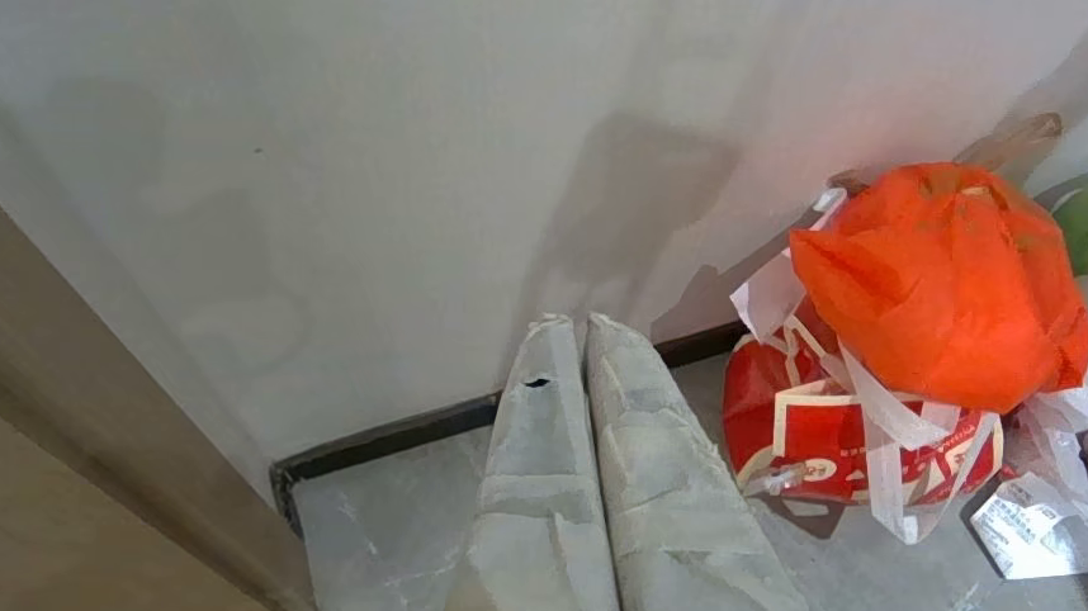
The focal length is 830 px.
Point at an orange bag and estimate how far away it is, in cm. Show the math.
Pixel: (937, 279)
Edge pixels: (880, 179), (1020, 401)
Apparent span = √((1020 − 880)² + (401 − 179)²) = 262 px
True span ≈ 19.4 cm
Depth = focal length × true span ÷ apparent span = 830 × 19.4 ÷ 262 = 61.5 cm
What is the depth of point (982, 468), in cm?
72.9
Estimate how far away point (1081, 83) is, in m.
0.677
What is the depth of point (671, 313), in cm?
80.9
